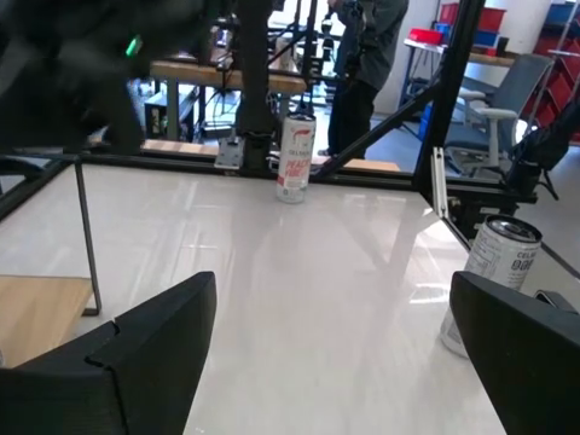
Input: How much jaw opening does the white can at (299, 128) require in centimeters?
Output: roughly 5.6 cm
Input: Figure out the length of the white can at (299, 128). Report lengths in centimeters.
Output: roughly 16.9 cm
